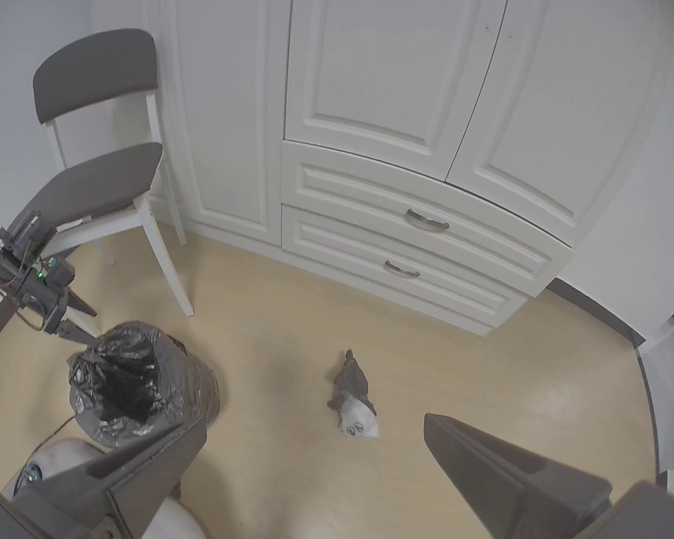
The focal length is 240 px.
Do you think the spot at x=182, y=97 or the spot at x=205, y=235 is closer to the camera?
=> the spot at x=182, y=97
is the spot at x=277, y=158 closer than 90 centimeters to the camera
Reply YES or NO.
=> YES
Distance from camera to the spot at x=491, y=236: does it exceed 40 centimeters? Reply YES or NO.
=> YES
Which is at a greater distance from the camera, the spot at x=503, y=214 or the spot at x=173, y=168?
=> the spot at x=173, y=168
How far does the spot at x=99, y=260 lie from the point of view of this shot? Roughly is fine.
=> 73 centimeters
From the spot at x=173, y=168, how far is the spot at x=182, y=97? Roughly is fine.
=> 27 centimeters
